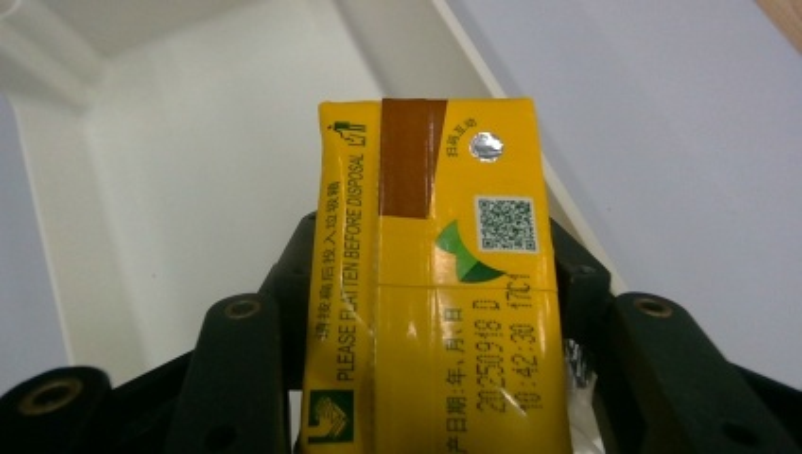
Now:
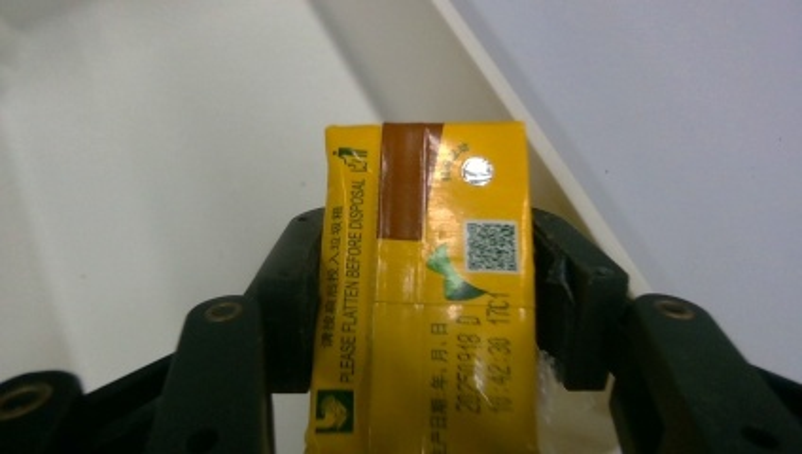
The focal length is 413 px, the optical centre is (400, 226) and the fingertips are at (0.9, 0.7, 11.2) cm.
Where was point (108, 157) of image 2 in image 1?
[176, 173]
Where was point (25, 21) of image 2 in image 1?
[111, 52]
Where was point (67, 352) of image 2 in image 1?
[139, 346]
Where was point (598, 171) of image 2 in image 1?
[600, 203]
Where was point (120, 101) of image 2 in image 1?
[187, 124]
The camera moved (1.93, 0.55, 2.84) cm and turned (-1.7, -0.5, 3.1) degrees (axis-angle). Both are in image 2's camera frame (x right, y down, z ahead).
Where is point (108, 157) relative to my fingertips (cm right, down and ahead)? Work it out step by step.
Match in image 1: (176, 173)
Lens distortion: small
With the camera's turn undone = (176, 173) rotated by (1.7, 0.5, -3.1) degrees = (177, 173)
Disparity in x = 177 − 108 = 69 px
Pixels from centre = 177 − 400 = -223 px
Depth = (focal length × move right − pixels from centre × move ahead) ÷ disparity = (413 × 1.93 − (-223) × 2.84) ÷ 69 = (797.09 − (-633.32)) ÷ 69 = 1430.41 ÷ 69 = 20.7 cm
Right of the camera ≈ -14.8 cm
Down from the camera ≈ -3.5 cm
From the fingertips = (right, down, depth) − fingertips = (-14.8, -3.5, 20.7) − (0.9, 0.7, 11.2) = (-15.7, -4.2, 9.5) cm
Between the fingers? no
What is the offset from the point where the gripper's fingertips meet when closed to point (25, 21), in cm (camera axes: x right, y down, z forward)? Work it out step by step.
Match in image 1: (111, 52)
Lens distortion: small
With the camera's turn undone = (111, 52) rotated by (1.7, 0.5, -3.1) degrees = (103, 55)
Disparity in x = 103 − 25 = 78 px
Pixels from centre = 103 − 400 = -297 px
Depth = (focal length × move right − pixels from centre × move ahead) ÷ disparity = (413 × 1.93 − (-297) × 2.84) ÷ 78 = (797.09 − (-843.48)) ÷ 78 = 1640.57 ÷ 78 = 21.0 cm
Right of the camera ≈ -19.2 cm
Down from the camera ≈ -10.5 cm
From the fingertips = (right, down, depth) − fingertips = (-19.2, -10.5, 21.0) − (0.9, 0.7, 11.2) = (-20.1, -11.2, 9.8) cm
Between the fingers? no
